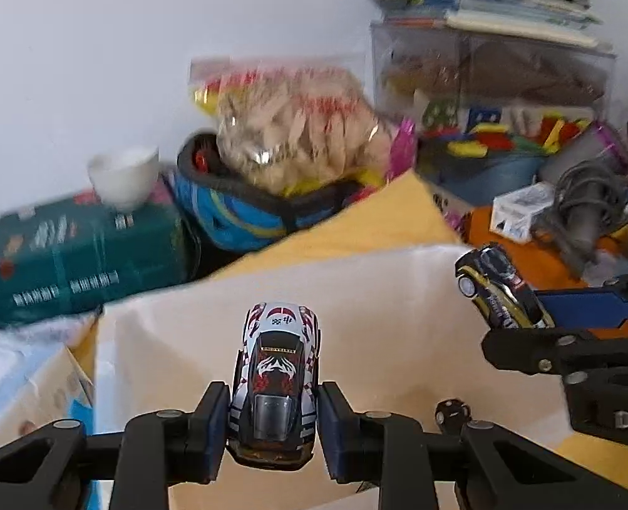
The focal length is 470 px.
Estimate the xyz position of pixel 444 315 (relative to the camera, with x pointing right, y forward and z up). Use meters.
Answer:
(0.104, 0.361, -0.047)

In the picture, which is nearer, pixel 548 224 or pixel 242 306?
pixel 242 306

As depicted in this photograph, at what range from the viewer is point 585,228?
395 mm

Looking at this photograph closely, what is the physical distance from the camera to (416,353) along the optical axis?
0.38 metres

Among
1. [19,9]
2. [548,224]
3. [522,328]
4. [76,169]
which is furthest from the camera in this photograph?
[76,169]

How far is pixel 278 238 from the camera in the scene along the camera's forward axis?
0.57 meters

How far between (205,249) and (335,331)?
1.019 ft

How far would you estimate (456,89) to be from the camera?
536mm

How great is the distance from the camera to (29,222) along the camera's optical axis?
1.800ft

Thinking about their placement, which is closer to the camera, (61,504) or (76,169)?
(61,504)

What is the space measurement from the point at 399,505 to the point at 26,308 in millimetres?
541

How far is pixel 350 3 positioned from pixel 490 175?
0.35m

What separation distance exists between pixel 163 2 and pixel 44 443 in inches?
25.36

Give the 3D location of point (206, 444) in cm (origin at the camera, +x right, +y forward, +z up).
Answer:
(-2.4, 9.8, -4.3)

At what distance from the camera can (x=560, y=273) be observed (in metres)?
0.43

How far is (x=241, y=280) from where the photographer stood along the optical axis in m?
0.30

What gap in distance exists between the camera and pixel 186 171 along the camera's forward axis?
1.858 feet

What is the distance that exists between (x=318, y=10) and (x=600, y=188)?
479 mm

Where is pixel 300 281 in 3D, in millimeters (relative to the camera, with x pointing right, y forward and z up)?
(-9, 314, -18)

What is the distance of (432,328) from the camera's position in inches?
14.50

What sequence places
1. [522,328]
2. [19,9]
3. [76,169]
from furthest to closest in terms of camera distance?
[76,169] > [19,9] > [522,328]

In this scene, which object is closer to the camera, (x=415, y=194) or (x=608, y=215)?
(x=608, y=215)

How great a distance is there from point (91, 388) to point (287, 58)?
546 mm
